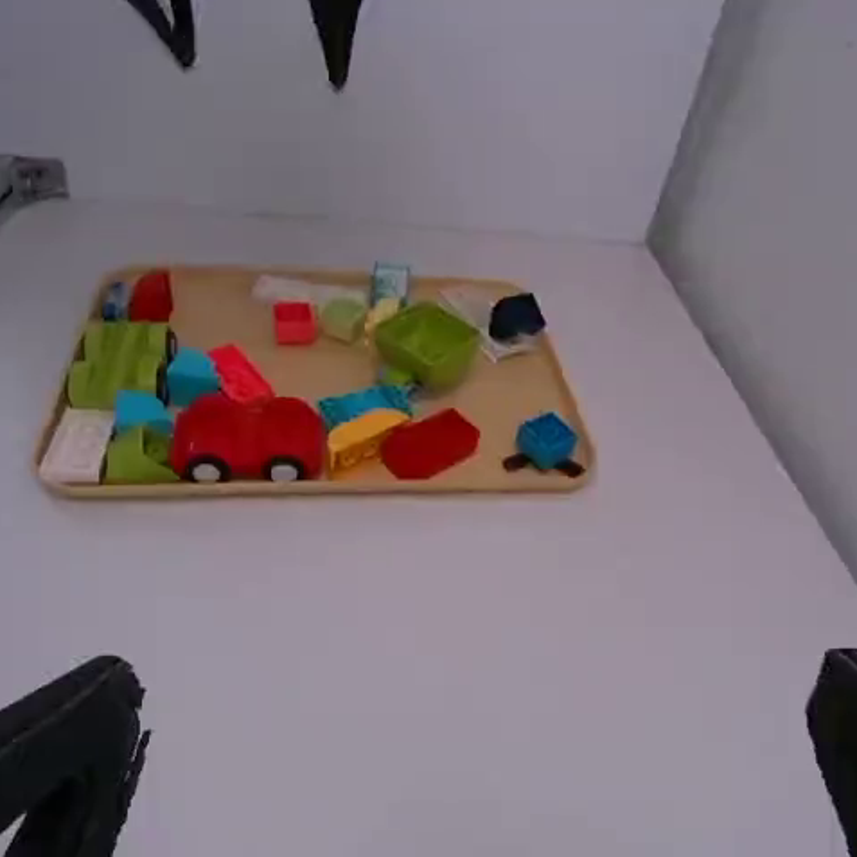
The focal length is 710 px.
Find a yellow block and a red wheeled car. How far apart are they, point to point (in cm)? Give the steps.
Yellow block: pixel (354, 442), depth ≈ 46.4 cm
Red wheeled car: pixel (270, 439), depth ≈ 45.5 cm
Offset across the image ≈ 5.3 cm
Depth offset = 46.4 − 45.5 = 0.9 cm
Total distance = √(offset across the image² + depth offset²) = √(5.3² + 0.9²) = 5.4 cm
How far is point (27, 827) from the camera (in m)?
0.081
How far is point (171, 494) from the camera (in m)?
0.441
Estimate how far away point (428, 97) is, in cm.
68.6
